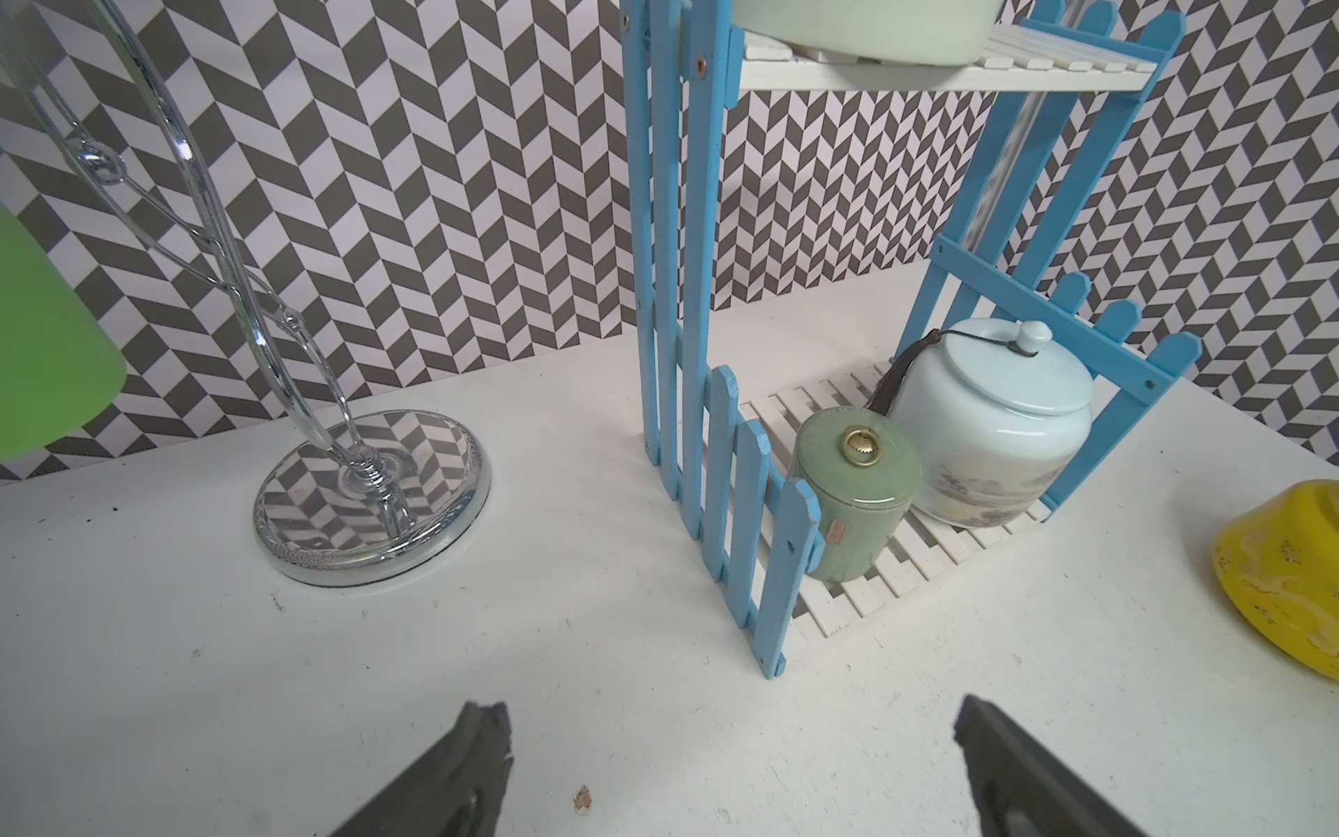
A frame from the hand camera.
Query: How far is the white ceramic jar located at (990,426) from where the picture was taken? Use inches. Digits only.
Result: 12.3
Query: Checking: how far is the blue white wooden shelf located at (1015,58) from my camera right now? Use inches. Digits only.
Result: 8.9
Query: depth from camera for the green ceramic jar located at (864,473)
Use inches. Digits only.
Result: 11.4
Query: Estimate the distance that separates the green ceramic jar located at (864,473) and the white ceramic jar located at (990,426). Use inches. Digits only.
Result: 3.8
